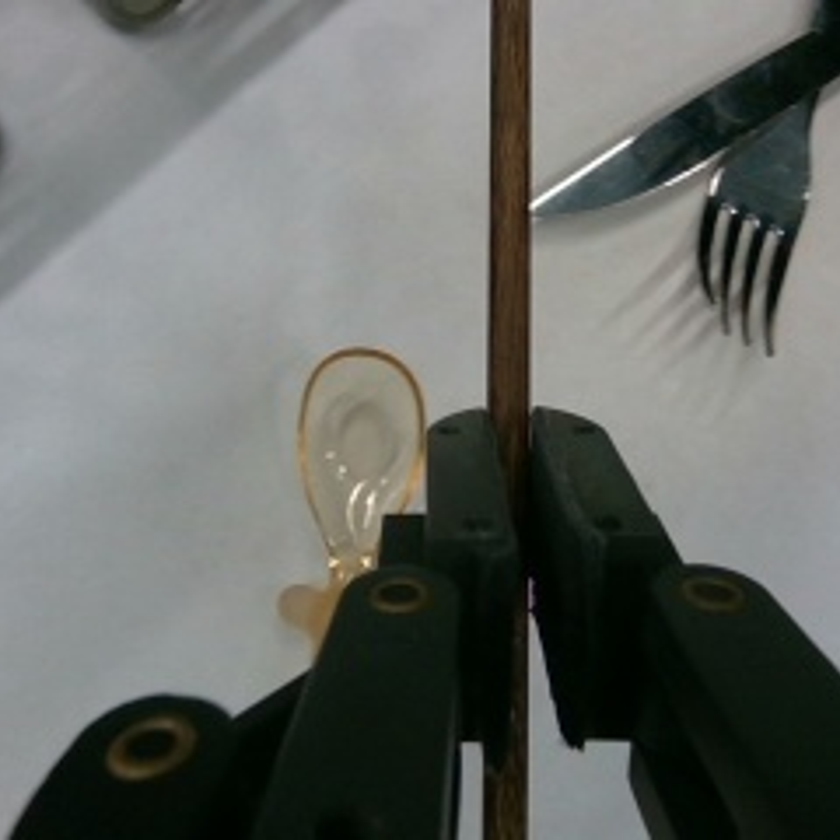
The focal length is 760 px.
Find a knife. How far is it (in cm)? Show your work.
Location: (663, 155)
Opposite edges: (729, 80), (759, 127)
Span in pixels = √((759 - 729)² + (127 - 80)²) = 56 px
Actual span ≈ 1.3 cm
Depth = focal length · actual span / span in pixels = 760 · 1.3 / 56 = 17.6 cm
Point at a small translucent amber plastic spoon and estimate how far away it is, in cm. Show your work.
Location: (362, 428)
Opposite edges: (306, 491), (407, 501)
Span in pixels = √((407 - 306)² + (501 - 491)²) = 101 px
Actual span ≈ 2.2 cm
Depth = focal length · actual span / span in pixels = 760 · 2.2 / 101 = 16.6 cm
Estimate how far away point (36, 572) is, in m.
0.16
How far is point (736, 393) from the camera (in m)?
0.18
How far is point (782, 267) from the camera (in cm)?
18.4
